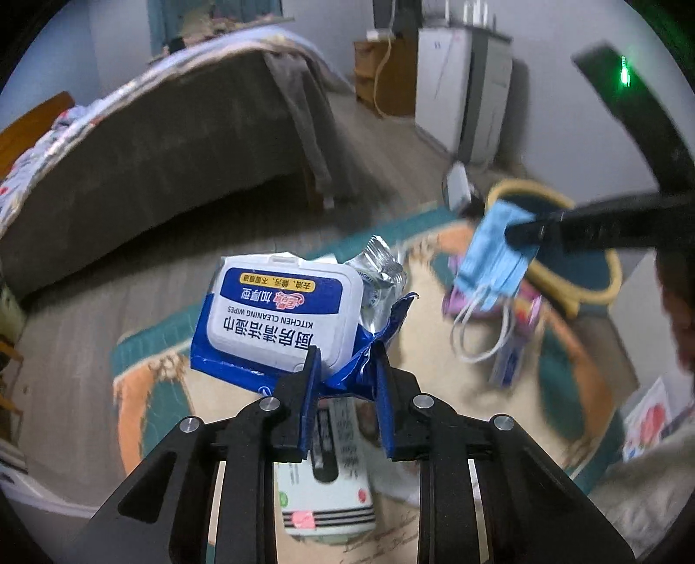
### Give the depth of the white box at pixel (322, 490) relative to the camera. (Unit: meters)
0.157 meters

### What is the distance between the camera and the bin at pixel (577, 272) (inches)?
14.3 inches

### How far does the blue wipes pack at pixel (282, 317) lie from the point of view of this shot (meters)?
0.137 meters

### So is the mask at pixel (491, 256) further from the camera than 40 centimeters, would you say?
nope

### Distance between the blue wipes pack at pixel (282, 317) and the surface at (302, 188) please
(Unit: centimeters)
79.4 centimeters

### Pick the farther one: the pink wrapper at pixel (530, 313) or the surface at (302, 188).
the surface at (302, 188)

